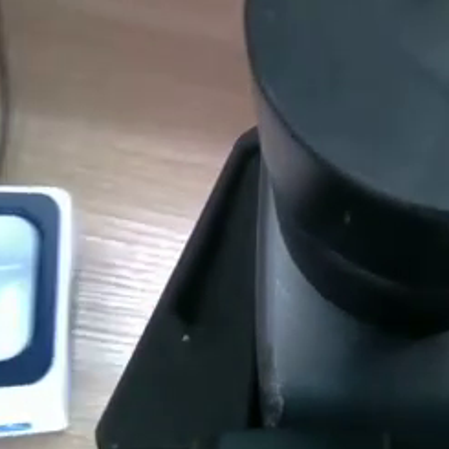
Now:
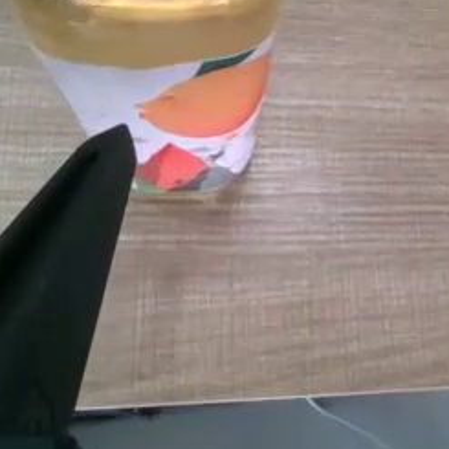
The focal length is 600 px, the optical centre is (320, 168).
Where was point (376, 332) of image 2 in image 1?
out of view
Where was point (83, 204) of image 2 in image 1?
on the gripper
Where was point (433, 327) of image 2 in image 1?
out of view
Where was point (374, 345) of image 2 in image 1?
out of view
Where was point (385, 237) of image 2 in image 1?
out of view
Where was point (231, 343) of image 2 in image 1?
out of view
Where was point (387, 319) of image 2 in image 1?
out of view
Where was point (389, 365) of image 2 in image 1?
out of view
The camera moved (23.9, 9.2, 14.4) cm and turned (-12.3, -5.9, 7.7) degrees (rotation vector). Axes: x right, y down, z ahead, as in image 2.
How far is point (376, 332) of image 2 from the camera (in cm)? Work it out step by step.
Same point in image 1: out of view, so can't triangulate
Depth by eye: about 25.1 cm
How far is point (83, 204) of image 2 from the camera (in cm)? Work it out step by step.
Same point in image 1: it moves with the camera, so can't triangulate
Depth by eye: about 9.5 cm
